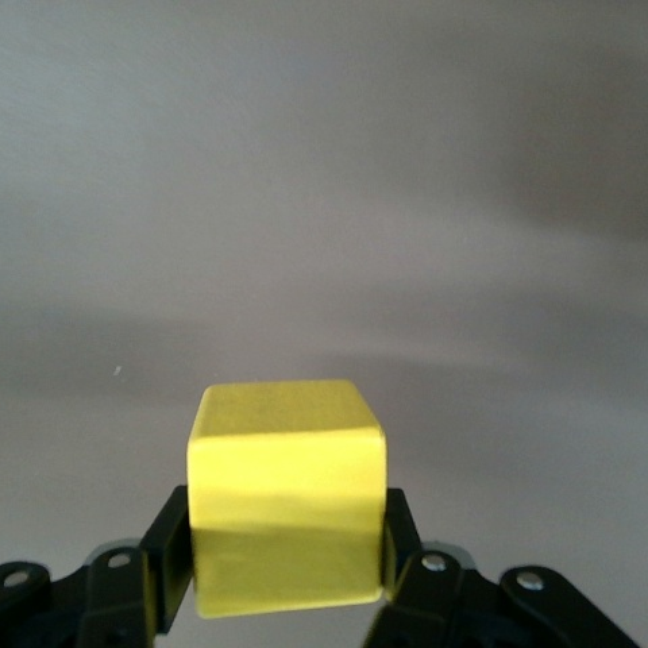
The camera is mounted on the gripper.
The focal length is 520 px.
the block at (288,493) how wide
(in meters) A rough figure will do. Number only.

0.05

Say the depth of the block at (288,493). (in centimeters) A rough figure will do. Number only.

13

